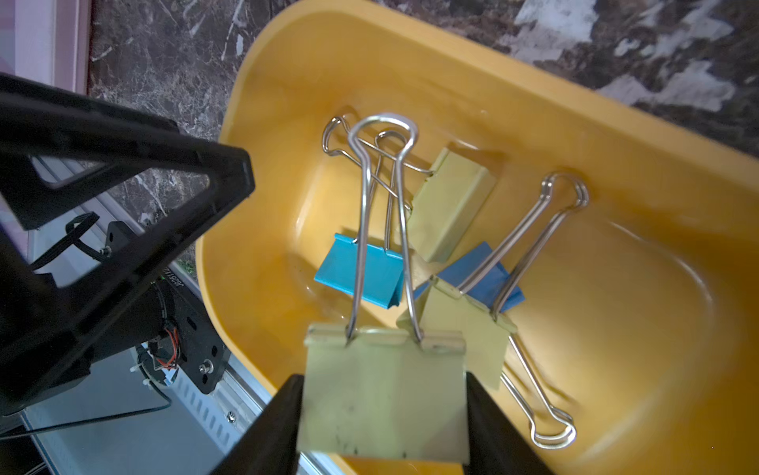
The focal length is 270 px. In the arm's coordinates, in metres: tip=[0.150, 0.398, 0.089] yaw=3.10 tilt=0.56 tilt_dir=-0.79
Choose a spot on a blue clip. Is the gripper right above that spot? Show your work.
Blue clip: pixel (336, 274)
Spot straight below the gripper: (377, 390)
Offset right in the image: about -0.051 m
Offset up in the image: about 0.024 m
Image right, in the arm's axes = (cos(yaw), sin(yaw)) = (cos(3.10), sin(3.10)) = (-0.999, 0.042)
Image up, in the arm's axes = (-sin(yaw), cos(yaw)) = (-0.042, -0.999)
Move = offset right * image right + offset up * image up = -0.051 * (-0.999, 0.042) + 0.024 * (-0.042, -0.999) = (0.050, -0.026) m
New position = tip + move = (0.150, 0.398) + (0.050, -0.026) = (0.200, 0.372) m
Length of the move = sqrt(0.050^2 + (-0.026)^2) = 0.056 m
Lined up (within 0.02 m)? 0.056 >= 0.02, so no
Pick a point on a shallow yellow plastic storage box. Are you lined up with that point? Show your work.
Shallow yellow plastic storage box: pixel (636, 319)
Spot straight below the gripper: (377, 390)
Offset right in the image: about 0.097 m
Offset up in the image: about 0.015 m
Image right, in the arm's axes = (cos(yaw), sin(yaw)) = (cos(3.10), sin(3.10)) = (-0.999, 0.042)
Image up, in the arm's axes = (-sin(yaw), cos(yaw)) = (-0.042, -0.999)
Move = offset right * image right + offset up * image up = 0.097 * (-0.999, 0.042) + 0.015 * (-0.042, -0.999) = (-0.098, -0.011) m
New position = tip + move = (0.150, 0.398) + (-0.098, -0.011) = (0.052, 0.387) m
Length of the move = sqrt((-0.098)^2 + (-0.011)^2) = 0.099 m
Lined up (within 0.02 m)? 0.099 >= 0.02, so no
